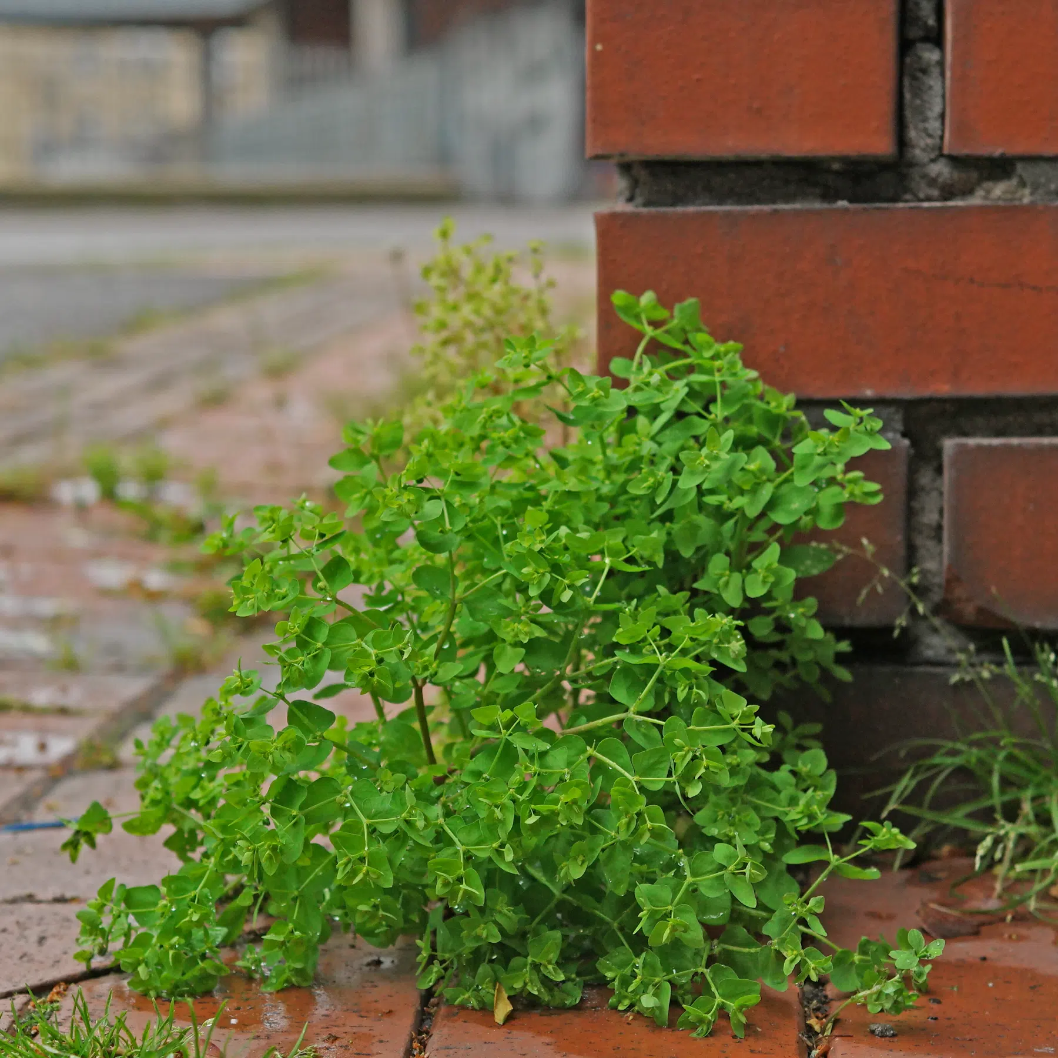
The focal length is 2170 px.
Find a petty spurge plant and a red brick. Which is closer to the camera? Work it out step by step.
Petty spurge plant: at (531, 707), depth ≈ 62.1 cm
Red brick: at (883, 543), depth ≈ 73.3 cm
Depths: 62.1 < 73.3
Answer: petty spurge plant
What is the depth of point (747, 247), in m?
0.72
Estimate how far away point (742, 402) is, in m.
0.69
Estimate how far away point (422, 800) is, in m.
0.64
